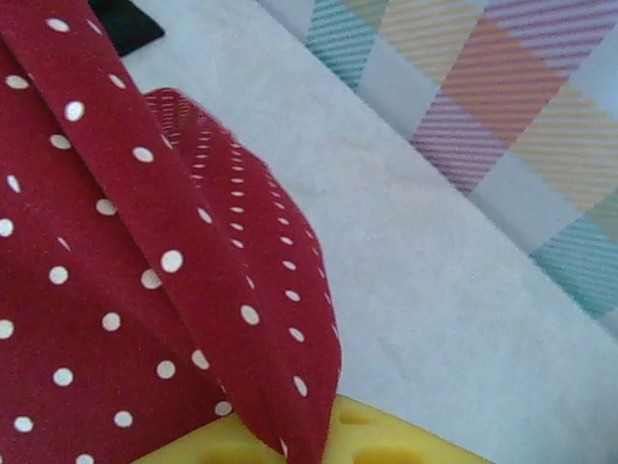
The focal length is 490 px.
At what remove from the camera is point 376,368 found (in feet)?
1.397

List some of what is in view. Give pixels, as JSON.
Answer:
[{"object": "dotted cloth", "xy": [95, 247]}]

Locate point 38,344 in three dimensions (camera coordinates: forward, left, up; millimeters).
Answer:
(84, 47, -19)

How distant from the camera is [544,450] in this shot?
0.416 meters

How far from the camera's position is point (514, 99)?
42.7 cm

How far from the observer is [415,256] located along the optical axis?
0.482 metres

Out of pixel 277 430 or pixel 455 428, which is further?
pixel 455 428

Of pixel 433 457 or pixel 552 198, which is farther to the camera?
pixel 552 198

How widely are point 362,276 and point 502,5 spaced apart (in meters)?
0.254

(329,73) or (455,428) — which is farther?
(329,73)

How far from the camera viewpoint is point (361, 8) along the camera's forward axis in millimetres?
498

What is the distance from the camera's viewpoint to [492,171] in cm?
48.9

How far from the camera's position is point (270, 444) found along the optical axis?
0.231 feet

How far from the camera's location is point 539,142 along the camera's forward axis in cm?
43.2

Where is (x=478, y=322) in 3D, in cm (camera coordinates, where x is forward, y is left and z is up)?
(46.0, -15.8, -8.5)

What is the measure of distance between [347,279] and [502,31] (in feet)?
0.807

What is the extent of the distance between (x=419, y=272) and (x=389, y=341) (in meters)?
0.077

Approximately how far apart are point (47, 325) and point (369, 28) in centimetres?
48.9
